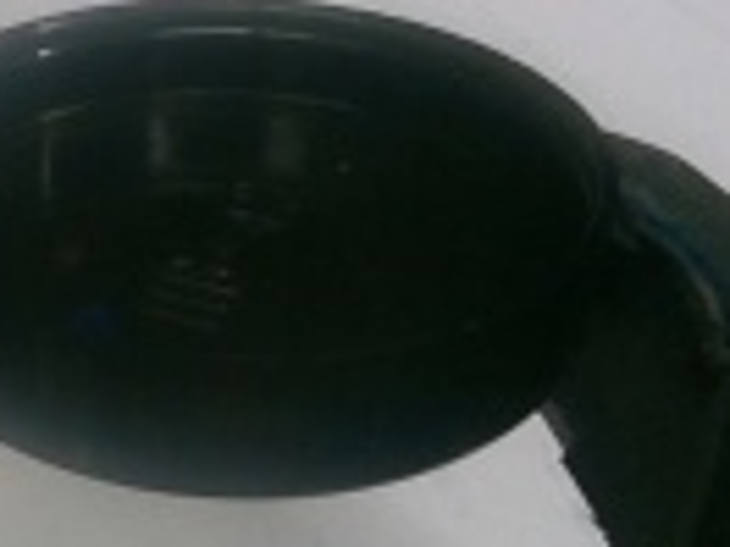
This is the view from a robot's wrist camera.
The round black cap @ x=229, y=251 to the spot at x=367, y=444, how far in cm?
1.8 centimetres.
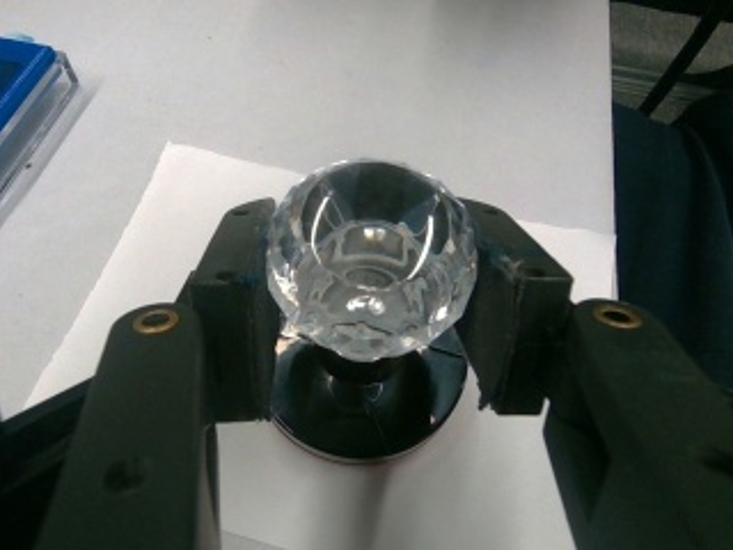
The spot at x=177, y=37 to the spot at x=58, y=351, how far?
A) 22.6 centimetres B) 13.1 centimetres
B) 13.1 centimetres
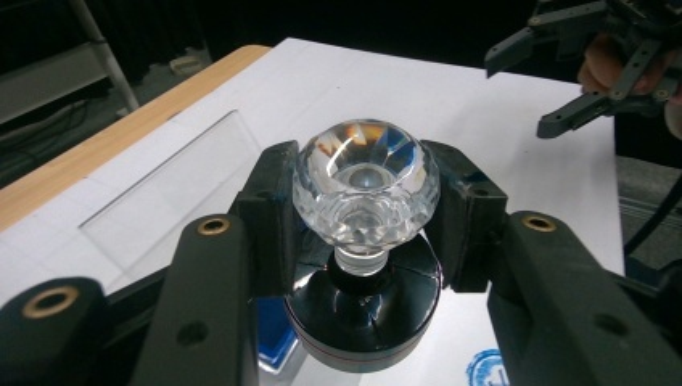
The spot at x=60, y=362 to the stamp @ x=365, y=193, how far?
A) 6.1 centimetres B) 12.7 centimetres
A) 6.1 centimetres
